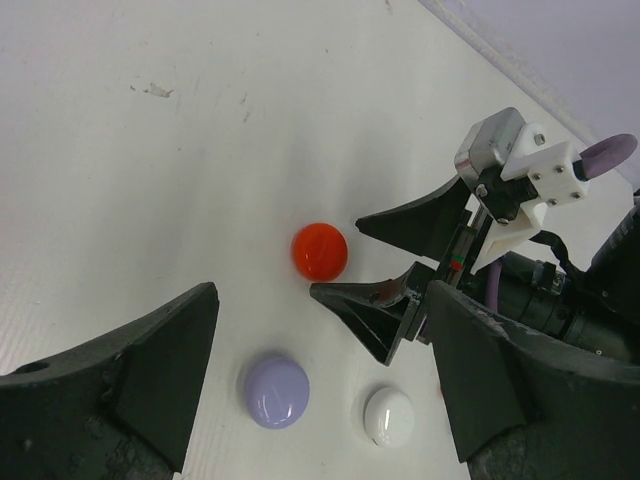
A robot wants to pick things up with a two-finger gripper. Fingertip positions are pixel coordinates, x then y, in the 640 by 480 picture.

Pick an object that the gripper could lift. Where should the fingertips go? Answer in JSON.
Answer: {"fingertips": [[374, 459], [393, 375]]}

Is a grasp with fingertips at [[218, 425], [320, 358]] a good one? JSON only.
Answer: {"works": true}

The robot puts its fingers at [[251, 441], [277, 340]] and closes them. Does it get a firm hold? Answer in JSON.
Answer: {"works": true}

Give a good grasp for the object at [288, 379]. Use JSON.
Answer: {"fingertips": [[254, 441], [290, 344]]}

